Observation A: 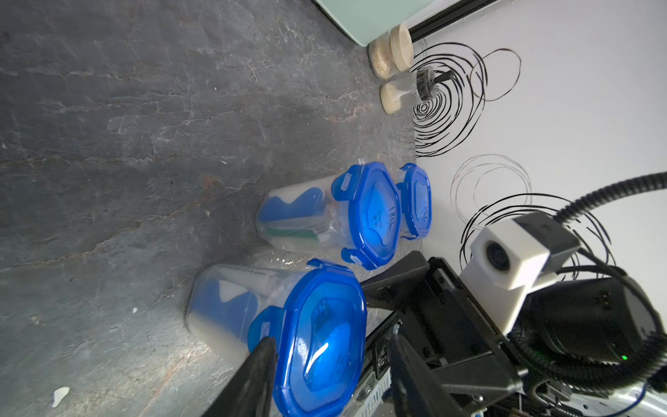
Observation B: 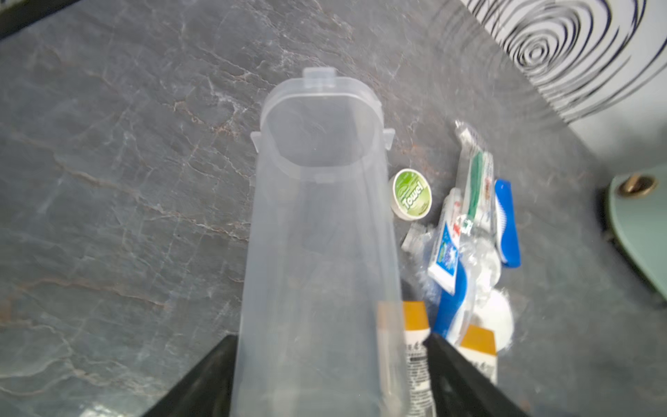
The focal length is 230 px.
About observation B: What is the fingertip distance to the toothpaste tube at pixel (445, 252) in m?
About 0.144 m
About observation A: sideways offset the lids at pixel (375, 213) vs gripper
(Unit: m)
0.037 m right
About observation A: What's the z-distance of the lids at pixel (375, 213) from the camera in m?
About 0.196 m
